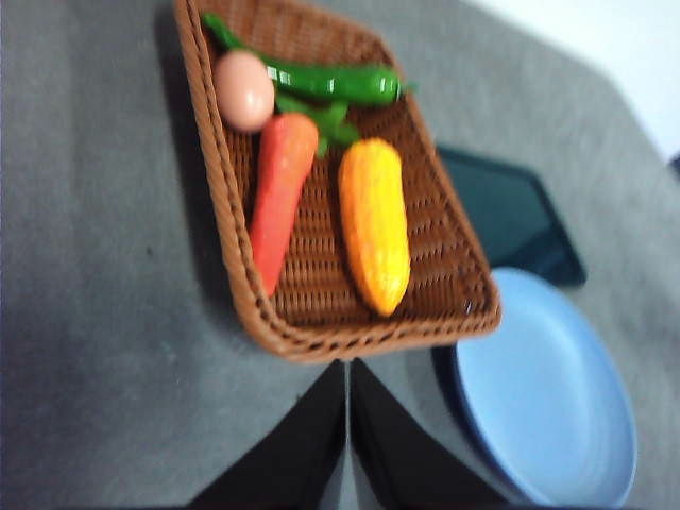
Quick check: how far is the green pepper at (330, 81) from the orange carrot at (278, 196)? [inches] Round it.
Roughly 5 inches in a straight line.
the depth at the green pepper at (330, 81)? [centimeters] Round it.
39 centimeters, roughly.
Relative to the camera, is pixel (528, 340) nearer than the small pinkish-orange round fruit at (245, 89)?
No
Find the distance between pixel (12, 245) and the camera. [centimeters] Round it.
25 centimeters or so.
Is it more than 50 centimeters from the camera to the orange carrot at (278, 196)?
No
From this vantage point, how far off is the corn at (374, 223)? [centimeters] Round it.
It's 33 centimeters away.
